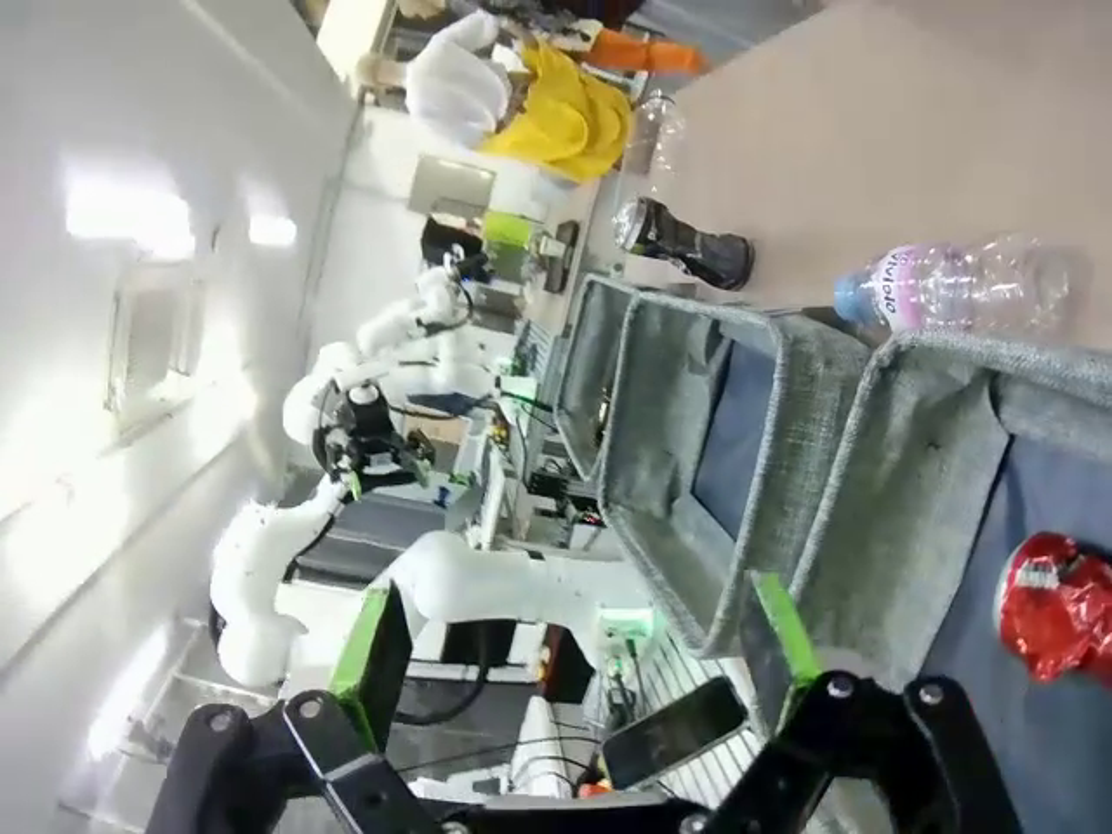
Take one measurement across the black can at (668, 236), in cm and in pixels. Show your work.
Real size ≈ 14.3 cm
Endpoints: (616, 215), (751, 270)
Size in the image = √((751 − 616)² + (270 − 215)²) = 146 px
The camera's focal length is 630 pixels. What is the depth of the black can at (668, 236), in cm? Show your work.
Distance from the camera = focal length × real size ÷ size in the image = 630 × 14.3 ÷ 146 = 61.7 cm
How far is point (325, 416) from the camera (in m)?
0.87
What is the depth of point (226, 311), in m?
3.67
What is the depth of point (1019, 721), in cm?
21.1
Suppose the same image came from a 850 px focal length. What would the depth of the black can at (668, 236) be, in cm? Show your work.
Distance from the camera = focal length × real size ÷ size in the image = 850 × 14.3 ÷ 146 = 83.3 cm
